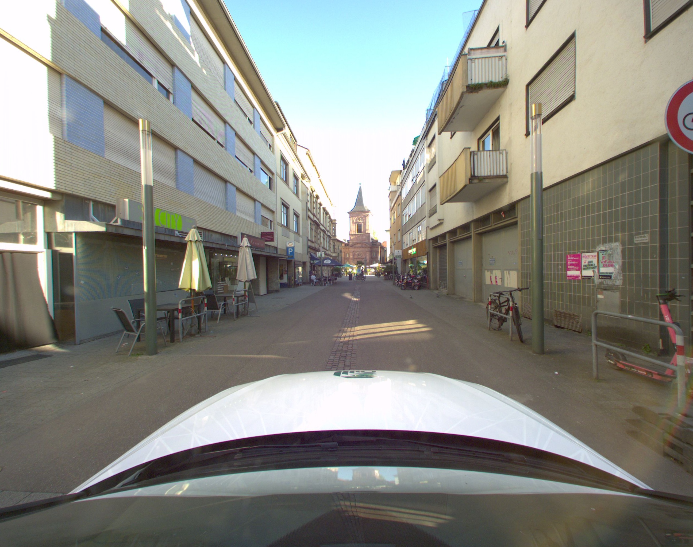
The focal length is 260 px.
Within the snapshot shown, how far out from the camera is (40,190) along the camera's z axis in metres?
5.13

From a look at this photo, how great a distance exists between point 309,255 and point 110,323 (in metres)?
25.4

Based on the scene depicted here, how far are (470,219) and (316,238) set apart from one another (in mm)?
28061

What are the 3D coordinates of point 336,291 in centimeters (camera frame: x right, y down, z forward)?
(-114, 147, 1969)

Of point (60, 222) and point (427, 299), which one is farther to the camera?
point (427, 299)

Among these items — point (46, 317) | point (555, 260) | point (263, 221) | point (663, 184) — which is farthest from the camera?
point (263, 221)

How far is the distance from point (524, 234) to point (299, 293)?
1384cm

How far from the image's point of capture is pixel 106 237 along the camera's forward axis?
635 centimetres

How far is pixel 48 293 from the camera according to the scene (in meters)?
5.53

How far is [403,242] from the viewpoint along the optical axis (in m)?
30.9

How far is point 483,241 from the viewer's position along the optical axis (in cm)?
1169

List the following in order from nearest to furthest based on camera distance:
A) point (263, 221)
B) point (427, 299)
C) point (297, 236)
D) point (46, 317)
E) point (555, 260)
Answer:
point (46, 317)
point (555, 260)
point (427, 299)
point (263, 221)
point (297, 236)

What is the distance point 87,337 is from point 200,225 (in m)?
5.40

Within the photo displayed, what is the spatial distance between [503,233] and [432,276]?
30.0 ft

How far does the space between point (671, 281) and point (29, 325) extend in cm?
1177

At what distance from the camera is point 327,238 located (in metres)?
50.2

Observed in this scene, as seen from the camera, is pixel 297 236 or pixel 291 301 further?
pixel 297 236

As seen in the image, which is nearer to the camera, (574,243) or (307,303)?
(574,243)

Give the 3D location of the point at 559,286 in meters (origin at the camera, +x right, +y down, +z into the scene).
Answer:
(5.32, 0.36, 6.63)

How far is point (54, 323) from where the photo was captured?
5419 millimetres

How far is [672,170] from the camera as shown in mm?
4305

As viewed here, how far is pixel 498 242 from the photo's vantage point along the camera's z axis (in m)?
10.4

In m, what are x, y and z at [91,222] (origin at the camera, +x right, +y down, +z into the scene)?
(-5.62, -1.06, 5.61)
